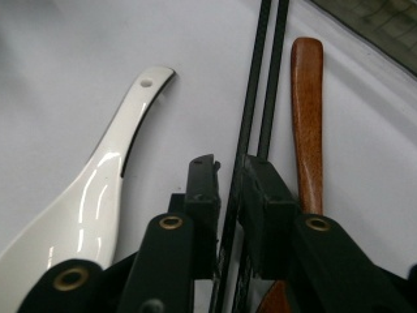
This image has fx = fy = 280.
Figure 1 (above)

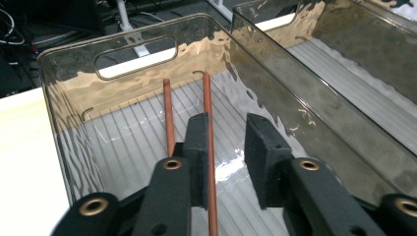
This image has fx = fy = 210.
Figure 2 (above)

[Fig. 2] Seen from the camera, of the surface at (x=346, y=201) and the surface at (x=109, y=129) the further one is the surface at (x=109, y=129).
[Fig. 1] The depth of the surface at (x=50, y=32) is 17.7 cm.
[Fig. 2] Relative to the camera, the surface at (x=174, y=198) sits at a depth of 5.7 cm.
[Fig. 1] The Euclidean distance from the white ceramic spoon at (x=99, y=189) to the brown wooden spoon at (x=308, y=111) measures 10.1 cm.
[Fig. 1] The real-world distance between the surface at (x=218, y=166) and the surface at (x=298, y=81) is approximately 6.2 cm.
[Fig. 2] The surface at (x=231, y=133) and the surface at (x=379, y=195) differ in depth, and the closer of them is the surface at (x=379, y=195).
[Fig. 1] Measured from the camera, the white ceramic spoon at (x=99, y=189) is 11.9 cm away.
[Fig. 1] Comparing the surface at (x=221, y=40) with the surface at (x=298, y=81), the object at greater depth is the surface at (x=221, y=40).
